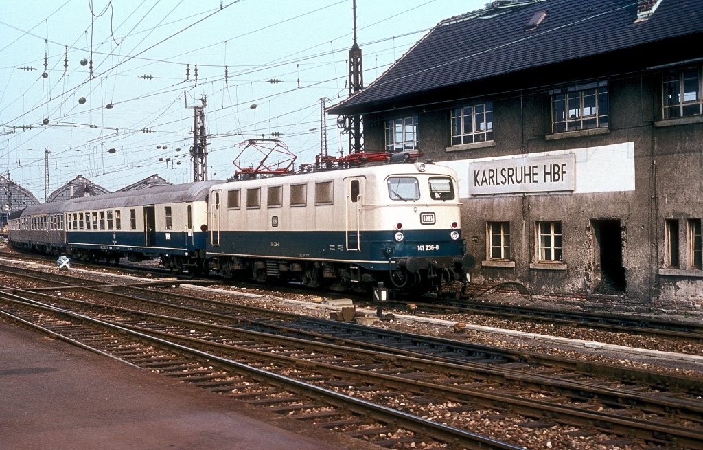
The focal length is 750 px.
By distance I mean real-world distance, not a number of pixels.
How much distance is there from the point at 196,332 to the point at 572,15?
13754 millimetres

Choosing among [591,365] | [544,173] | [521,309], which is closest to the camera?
[591,365]

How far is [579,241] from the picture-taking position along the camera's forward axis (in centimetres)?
1877

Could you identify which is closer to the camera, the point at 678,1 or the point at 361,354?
the point at 361,354

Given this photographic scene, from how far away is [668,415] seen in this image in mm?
7449

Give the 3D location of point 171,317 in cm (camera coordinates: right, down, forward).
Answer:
(-377, 193, 1583)

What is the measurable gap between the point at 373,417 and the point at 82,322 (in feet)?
31.8

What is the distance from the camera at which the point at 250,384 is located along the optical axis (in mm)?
9430

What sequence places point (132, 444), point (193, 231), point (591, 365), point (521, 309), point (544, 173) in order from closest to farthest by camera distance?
1. point (132, 444)
2. point (591, 365)
3. point (521, 309)
4. point (544, 173)
5. point (193, 231)

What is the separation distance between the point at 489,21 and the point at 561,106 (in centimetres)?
608

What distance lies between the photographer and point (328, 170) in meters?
19.0

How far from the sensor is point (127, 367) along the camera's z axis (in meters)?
10.5

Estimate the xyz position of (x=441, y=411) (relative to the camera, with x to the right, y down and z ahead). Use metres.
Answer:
(0.95, 1.96, 7.93)

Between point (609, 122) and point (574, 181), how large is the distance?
1.70 m

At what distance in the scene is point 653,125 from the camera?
17109mm

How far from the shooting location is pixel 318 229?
19.0 m

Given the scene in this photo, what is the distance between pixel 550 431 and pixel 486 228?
14476 mm

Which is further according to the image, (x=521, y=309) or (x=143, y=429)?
(x=521, y=309)

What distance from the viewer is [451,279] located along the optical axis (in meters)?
18.0

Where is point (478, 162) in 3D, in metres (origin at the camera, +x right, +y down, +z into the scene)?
(3.60, -1.77, 21.33)

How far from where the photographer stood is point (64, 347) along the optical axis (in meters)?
12.4

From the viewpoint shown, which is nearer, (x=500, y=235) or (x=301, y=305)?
(x=301, y=305)

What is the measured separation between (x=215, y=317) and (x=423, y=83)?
33.0ft
